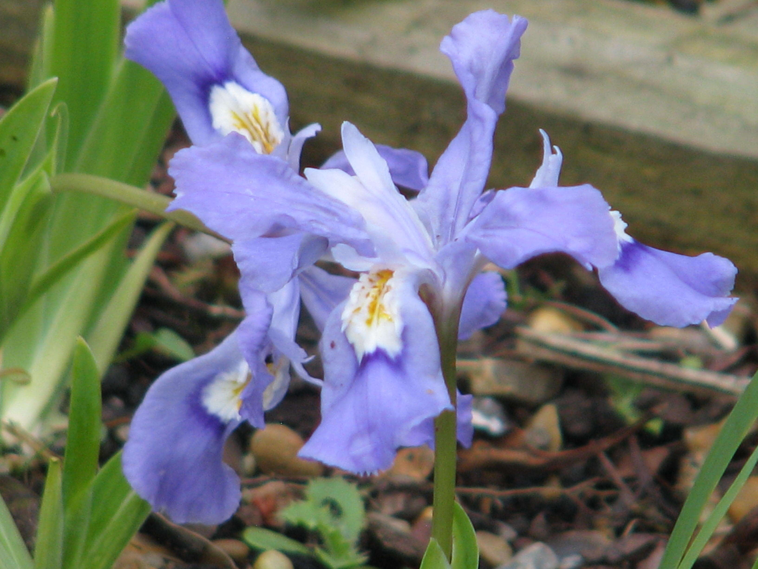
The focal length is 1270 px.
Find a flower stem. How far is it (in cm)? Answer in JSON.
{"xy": [445, 442], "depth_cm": 14.4}
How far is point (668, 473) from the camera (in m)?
0.238
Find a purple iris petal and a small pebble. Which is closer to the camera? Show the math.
Purple iris petal: pixel (485, 103), depth ≈ 15.2 cm
Small pebble: pixel (281, 452), depth ≈ 22.2 cm
Comparison: 15.2 < 22.2
Closer to the camera: purple iris petal
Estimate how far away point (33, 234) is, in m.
0.175
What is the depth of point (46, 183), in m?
0.167
